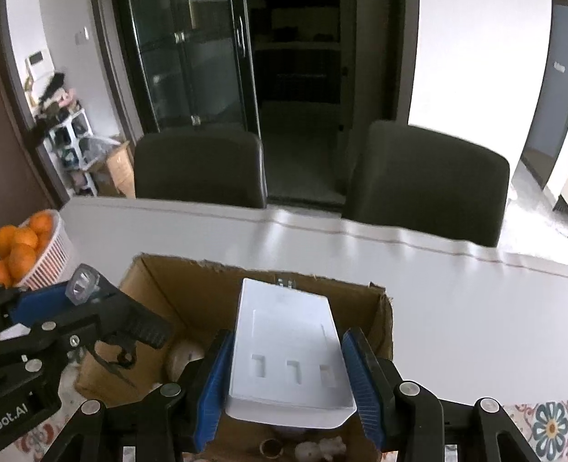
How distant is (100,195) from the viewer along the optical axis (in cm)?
167.9

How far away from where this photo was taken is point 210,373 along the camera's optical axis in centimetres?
8.2

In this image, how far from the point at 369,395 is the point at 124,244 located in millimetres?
544

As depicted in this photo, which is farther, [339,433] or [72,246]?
[72,246]

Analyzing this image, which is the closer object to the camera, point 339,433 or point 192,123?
point 339,433

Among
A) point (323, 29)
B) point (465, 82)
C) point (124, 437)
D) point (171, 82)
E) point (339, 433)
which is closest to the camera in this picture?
point (124, 437)

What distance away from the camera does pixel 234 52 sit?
1.149m

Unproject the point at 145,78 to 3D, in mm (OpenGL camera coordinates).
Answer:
(-799, 916, -1332)

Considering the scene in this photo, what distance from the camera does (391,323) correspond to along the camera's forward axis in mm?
187

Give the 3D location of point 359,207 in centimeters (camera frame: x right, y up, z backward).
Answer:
(17.9, 5.9, -65.5)

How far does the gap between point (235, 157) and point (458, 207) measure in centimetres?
50.3

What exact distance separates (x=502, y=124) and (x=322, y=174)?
122.1 centimetres

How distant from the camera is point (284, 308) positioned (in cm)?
12.5

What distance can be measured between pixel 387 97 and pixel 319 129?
1283mm

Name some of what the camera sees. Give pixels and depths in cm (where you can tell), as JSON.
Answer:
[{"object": "white plastic tray", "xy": [291, 356], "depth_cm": 10.3}, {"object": "pale little figurine", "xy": [321, 449], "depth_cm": 21.2}, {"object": "flashlight", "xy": [82, 287], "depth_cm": 11.4}, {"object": "cardboard box", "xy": [380, 328], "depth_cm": 20.4}, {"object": "small brown ring", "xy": [271, 447]}]

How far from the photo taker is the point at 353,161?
1556mm

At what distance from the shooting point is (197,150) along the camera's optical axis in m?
0.573

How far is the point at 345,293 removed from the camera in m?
0.217
